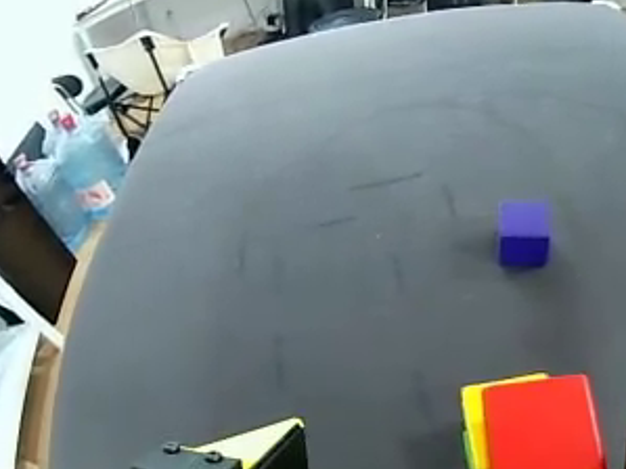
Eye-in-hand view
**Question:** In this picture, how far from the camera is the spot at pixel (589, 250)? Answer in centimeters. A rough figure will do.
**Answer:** 25 cm.

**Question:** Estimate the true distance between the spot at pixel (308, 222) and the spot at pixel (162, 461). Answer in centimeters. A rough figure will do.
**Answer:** 27 cm.

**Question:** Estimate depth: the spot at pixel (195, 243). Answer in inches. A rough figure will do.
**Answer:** 15 in.

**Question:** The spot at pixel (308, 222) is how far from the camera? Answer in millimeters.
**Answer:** 343 mm.

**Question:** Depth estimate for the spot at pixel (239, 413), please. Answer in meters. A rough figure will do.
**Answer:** 0.25 m.

